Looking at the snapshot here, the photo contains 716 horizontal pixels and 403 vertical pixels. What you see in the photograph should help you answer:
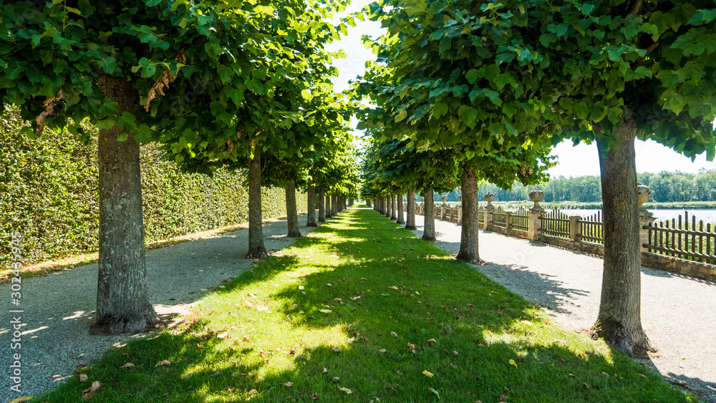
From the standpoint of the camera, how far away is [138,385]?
307 centimetres

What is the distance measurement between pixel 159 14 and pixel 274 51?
1.35 meters

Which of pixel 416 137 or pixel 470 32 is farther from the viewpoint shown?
pixel 416 137

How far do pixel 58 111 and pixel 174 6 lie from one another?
2155 millimetres

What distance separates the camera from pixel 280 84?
15.6 feet

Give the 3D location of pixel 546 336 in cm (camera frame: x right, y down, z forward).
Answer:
(248, 177, 452)

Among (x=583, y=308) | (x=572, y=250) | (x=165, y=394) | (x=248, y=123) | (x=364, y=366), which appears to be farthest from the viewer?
(x=572, y=250)

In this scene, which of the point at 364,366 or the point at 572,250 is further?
the point at 572,250

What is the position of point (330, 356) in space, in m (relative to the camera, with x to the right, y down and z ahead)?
(-0.30, 1.70, 3.77)

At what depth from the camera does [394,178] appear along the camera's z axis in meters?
10.6

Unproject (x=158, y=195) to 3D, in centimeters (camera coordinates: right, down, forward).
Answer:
(-706, -20, 1220)

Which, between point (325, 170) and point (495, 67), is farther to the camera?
point (325, 170)

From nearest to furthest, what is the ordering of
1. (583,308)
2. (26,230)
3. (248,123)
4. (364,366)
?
(364,366) < (248,123) < (583,308) < (26,230)

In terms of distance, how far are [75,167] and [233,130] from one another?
272 inches

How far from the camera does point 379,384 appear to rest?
325 centimetres

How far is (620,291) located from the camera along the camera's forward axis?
13.9 ft

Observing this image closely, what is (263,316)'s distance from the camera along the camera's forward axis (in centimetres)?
500

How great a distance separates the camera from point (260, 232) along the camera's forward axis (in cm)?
991

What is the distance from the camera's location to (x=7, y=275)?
6.70 m

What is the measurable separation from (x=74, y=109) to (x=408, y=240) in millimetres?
12897

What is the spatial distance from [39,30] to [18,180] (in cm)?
597

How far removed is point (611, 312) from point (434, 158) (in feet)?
18.4

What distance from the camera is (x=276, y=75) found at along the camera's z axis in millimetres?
3938
